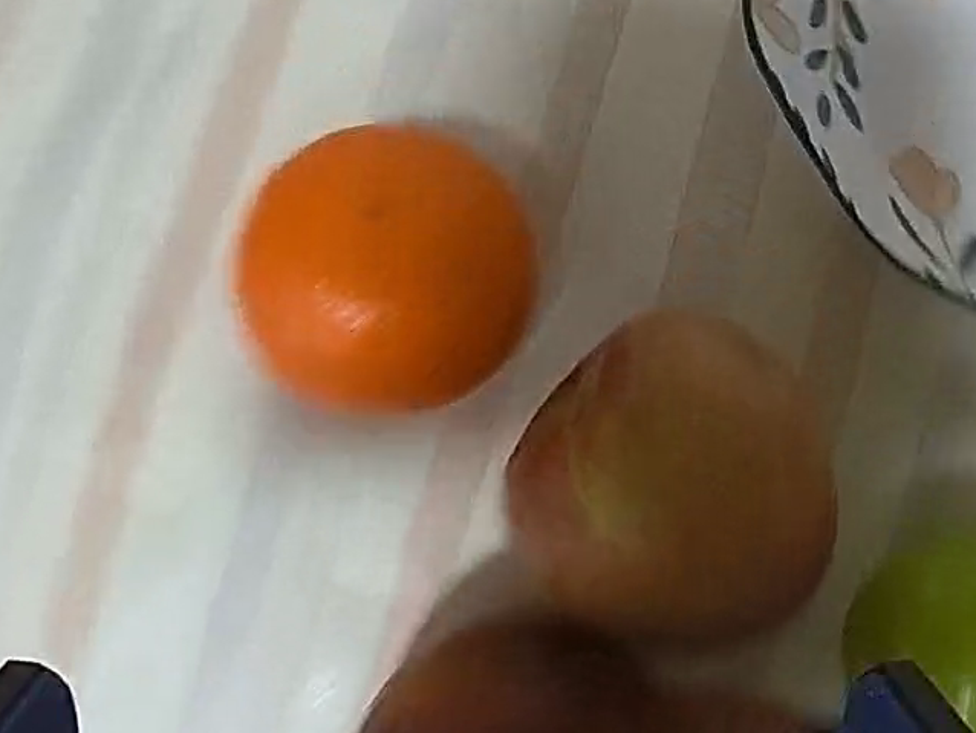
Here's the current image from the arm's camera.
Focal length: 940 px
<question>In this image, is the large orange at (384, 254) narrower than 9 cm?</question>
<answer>yep</answer>
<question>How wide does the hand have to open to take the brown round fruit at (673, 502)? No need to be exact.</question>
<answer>6 cm</answer>
